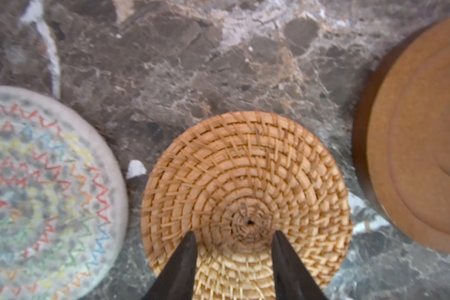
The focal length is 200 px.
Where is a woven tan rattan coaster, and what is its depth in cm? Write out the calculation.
Pixel: (245, 178)
Endpoints: (141, 216), (347, 200)
Size in pixels = √((347 − 141)² + (216 − 200)²) = 207 px
Physical size ≈ 10.0 cm
Depth = focal length × physical size ÷ size in pixels = 200 × 10.0 ÷ 207 = 9.7 cm
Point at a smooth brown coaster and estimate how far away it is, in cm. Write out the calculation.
Pixel: (436, 149)
Endpoints: (436, 25), (436, 249)
Size in pixels = 249 − 25 = 224 px
Physical size ≈ 10.0 cm
Depth = focal length × physical size ÷ size in pixels = 200 × 10.0 ÷ 224 = 8.9 cm
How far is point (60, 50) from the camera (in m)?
0.092
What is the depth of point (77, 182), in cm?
9.2
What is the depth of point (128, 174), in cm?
9.9
